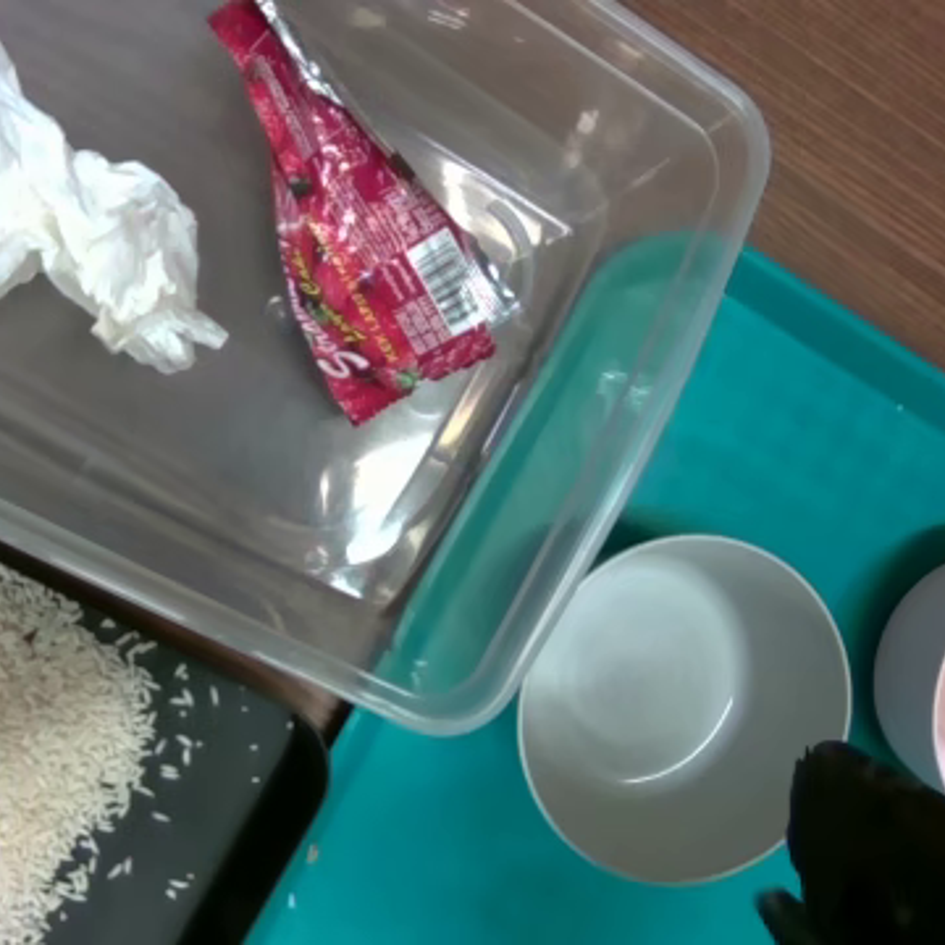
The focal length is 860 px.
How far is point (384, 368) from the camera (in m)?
0.286
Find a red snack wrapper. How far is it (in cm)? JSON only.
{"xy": [395, 292], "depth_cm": 28.4}
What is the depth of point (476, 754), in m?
0.325
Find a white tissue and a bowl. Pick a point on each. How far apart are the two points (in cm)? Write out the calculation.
White tissue: at (32, 206), depth ≈ 23.9 cm
Bowl: at (686, 691), depth ≈ 33.2 cm
Difference in the image plane ≈ 26.9 cm
Depth difference = 33.2 - 23.9 = 9.3 cm
Distance = √(difference in the image plane² + depth difference²) = √(26.9² + 9.3²) = 28.5 cm
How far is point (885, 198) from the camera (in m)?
0.342
